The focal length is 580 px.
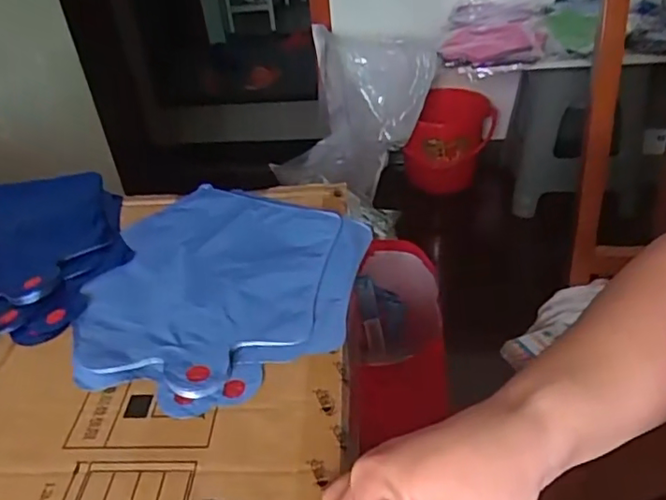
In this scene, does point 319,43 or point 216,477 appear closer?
point 216,477

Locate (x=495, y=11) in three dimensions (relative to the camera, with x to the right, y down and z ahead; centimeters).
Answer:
(64.7, -94.8, 231.7)

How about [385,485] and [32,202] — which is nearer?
[385,485]

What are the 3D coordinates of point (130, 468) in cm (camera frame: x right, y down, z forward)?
(-12.0, 12.9, 34.4)

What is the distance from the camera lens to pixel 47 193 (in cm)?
63.6

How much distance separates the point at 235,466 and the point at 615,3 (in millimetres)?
815

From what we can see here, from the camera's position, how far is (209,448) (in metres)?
0.35

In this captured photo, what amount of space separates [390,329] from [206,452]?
20.70 inches

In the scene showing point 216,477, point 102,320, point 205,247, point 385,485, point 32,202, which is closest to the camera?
point 385,485

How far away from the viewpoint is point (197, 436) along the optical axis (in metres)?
0.36

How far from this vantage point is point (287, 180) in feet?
8.35

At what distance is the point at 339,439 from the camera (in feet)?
1.16

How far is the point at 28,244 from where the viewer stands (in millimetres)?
576

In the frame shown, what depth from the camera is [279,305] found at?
451 millimetres

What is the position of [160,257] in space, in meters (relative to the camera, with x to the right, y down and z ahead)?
(-0.152, 0.006, 0.512)

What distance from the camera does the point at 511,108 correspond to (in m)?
2.31

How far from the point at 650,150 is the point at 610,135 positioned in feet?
4.17

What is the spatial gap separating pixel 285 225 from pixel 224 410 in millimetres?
214

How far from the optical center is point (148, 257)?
511 mm

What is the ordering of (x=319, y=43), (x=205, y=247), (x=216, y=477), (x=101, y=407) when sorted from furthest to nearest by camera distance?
(x=319, y=43), (x=205, y=247), (x=101, y=407), (x=216, y=477)

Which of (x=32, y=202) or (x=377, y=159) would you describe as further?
(x=377, y=159)

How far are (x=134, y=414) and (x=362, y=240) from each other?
0.804 ft

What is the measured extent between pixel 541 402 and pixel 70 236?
475 mm
